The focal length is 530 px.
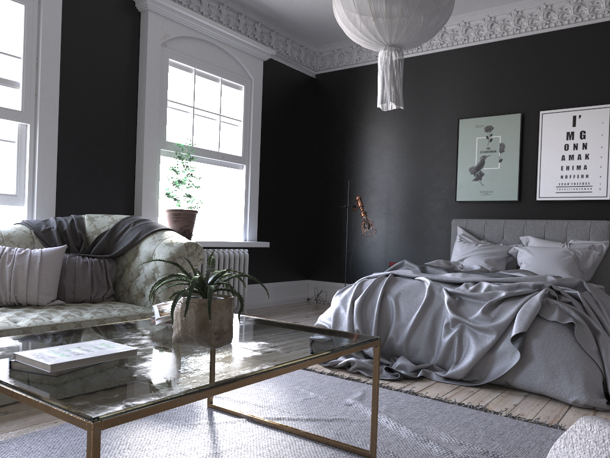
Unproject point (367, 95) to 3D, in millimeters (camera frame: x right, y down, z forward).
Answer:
(905, -2097, 7675)

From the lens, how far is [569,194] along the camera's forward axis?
6.04 metres

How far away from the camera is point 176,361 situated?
6.03ft

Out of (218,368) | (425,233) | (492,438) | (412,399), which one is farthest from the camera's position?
(425,233)

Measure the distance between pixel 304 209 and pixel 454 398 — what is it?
5.07 m

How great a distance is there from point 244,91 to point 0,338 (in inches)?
206

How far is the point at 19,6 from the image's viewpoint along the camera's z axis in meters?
4.53

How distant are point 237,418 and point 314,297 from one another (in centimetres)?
526

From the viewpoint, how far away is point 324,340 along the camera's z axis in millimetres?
2287

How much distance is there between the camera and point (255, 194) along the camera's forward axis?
22.9ft

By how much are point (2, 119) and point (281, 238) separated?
4.03 m

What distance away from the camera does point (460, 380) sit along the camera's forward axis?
384cm

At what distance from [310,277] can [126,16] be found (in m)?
4.44

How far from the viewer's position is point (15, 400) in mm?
3016

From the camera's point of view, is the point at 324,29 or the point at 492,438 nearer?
the point at 492,438

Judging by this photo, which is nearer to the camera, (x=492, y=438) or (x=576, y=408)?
(x=492, y=438)

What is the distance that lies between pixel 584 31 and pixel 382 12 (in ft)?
13.5

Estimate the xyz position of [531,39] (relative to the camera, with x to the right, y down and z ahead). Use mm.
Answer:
(2720, -2410, 6354)

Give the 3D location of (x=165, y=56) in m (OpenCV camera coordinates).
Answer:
(-1.52, -1.99, 5.76)

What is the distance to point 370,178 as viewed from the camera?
300 inches

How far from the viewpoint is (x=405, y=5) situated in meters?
3.08

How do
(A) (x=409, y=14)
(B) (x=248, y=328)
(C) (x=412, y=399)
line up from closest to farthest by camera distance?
(B) (x=248, y=328)
(A) (x=409, y=14)
(C) (x=412, y=399)

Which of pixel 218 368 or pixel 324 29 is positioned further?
pixel 324 29
